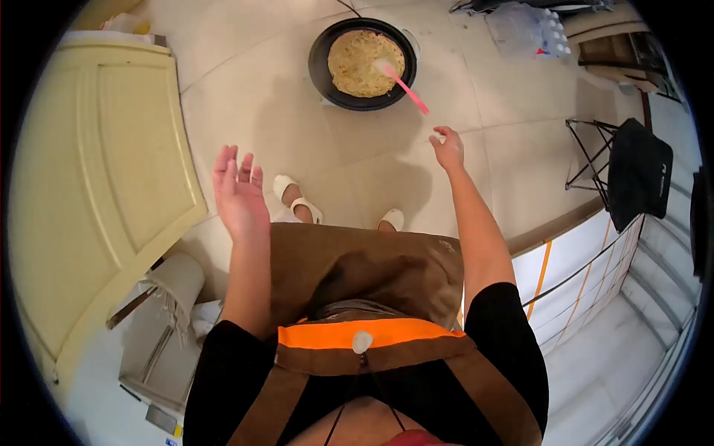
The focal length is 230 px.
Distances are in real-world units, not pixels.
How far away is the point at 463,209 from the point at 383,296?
0.253 meters

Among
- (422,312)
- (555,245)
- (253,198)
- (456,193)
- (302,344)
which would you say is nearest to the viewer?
(302,344)

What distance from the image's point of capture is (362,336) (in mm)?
225

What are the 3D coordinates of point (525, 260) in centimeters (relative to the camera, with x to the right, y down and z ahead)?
(82.3, 17.5, 89.8)

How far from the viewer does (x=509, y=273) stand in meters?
0.291

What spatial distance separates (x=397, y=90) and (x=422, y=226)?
54.9cm

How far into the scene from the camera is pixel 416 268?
506 mm

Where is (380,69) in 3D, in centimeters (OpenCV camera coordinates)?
(7.5, -52.1, 64.0)

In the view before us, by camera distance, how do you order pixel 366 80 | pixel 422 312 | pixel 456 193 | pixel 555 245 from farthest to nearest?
1. pixel 555 245
2. pixel 366 80
3. pixel 422 312
4. pixel 456 193

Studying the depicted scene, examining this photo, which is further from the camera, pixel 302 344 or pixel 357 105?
pixel 357 105

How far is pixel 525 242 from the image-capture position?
724 mm

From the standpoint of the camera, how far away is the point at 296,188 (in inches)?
32.66

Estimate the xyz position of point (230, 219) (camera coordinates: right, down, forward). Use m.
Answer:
(-0.165, -0.007, 0.262)

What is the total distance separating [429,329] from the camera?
26.0 cm

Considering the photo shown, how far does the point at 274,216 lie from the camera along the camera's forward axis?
0.713m

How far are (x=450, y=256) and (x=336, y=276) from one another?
269 millimetres

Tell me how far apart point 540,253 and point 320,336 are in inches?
46.56

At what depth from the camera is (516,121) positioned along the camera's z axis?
77.1 centimetres

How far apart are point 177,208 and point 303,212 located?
49.3 cm

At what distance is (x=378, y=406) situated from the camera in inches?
6.96

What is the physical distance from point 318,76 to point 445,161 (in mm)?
496

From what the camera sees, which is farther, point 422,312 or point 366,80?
point 366,80

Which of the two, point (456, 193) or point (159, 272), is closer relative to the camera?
point (456, 193)
